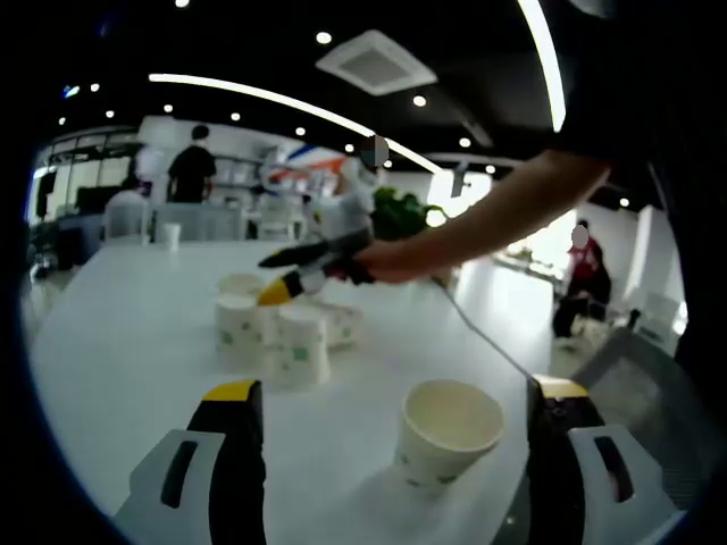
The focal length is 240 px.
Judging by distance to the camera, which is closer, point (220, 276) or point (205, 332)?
point (205, 332)

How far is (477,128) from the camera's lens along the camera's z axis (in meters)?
3.425

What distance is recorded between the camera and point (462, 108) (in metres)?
2.865

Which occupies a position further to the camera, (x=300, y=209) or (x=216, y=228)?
(x=300, y=209)

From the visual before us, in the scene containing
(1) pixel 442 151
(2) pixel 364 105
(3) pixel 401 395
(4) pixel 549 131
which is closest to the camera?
(3) pixel 401 395

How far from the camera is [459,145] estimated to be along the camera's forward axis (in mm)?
4482

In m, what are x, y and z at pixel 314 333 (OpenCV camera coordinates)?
(-0.077, 0.056, 0.239)

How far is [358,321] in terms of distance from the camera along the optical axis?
348mm

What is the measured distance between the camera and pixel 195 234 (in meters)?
0.800

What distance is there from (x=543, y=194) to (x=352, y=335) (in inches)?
12.41

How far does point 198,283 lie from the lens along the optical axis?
0.427m

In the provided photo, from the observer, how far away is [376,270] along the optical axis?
1.060 ft

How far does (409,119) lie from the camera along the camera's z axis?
373.9 cm

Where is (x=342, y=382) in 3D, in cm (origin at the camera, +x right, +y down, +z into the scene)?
(-5.6, 12.4, 27.1)

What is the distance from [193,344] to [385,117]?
15.482 ft

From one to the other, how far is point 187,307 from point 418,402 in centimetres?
42.2

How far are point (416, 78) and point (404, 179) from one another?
395.8cm
